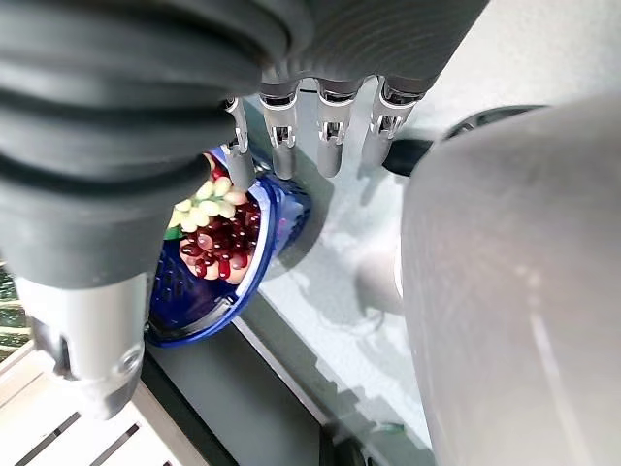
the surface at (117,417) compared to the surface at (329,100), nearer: the surface at (329,100)
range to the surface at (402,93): 12.5 cm
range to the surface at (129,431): 45.4 cm
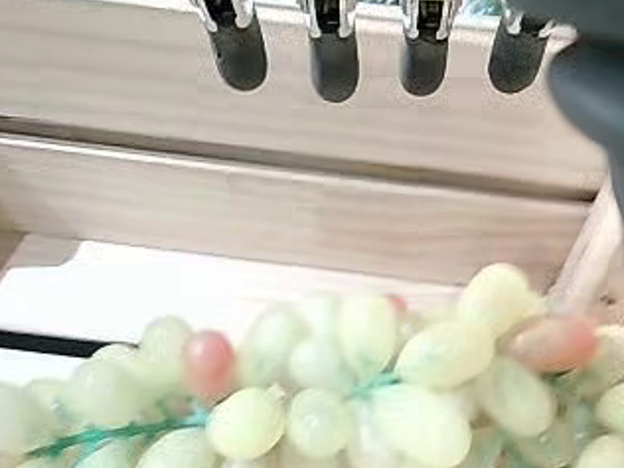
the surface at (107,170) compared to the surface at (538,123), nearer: the surface at (538,123)
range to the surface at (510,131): 27.5 cm
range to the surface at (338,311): 22.2 cm
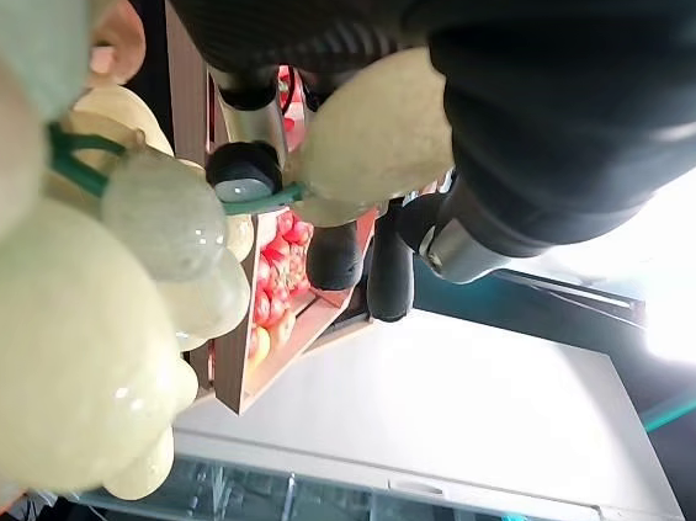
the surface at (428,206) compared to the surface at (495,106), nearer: the surface at (495,106)
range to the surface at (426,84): 8.4 cm
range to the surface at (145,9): 37.9 cm
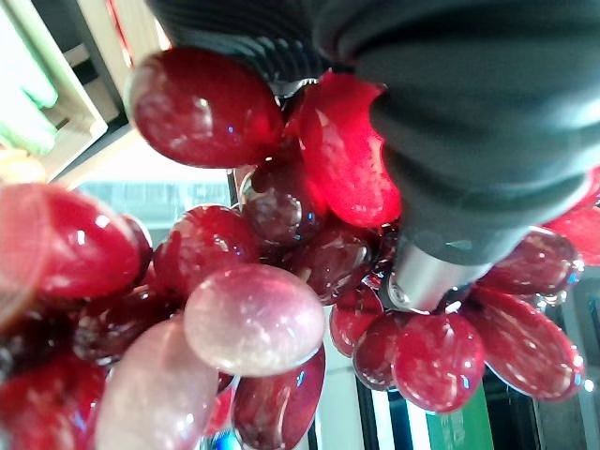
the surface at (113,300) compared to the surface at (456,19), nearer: the surface at (456,19)
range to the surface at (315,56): 6.8 cm
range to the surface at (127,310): 8.4 cm
